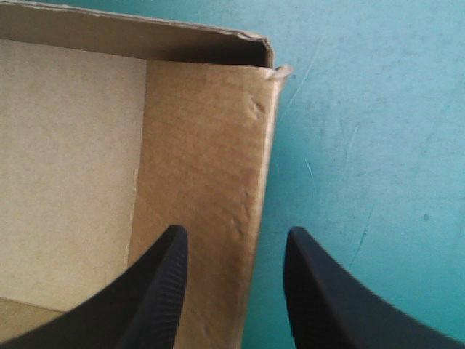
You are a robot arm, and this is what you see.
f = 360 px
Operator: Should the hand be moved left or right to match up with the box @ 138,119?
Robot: left
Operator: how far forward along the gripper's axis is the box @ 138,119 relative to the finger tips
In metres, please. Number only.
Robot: 0.11
